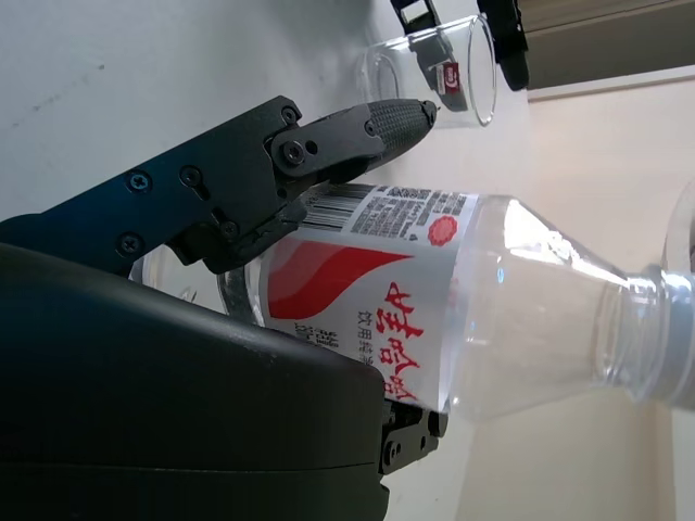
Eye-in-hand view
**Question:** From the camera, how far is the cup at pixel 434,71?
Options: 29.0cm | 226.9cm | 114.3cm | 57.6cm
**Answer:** 29.0cm

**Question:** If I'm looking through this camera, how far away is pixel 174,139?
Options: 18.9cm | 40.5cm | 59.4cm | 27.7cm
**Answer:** 18.9cm

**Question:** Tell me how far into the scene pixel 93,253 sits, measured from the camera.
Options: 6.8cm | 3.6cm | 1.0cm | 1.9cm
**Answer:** 6.8cm

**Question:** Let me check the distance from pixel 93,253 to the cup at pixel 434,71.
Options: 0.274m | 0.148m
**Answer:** 0.274m

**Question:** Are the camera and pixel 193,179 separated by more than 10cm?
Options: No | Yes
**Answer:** No

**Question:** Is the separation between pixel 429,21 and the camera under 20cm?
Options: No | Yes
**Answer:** No

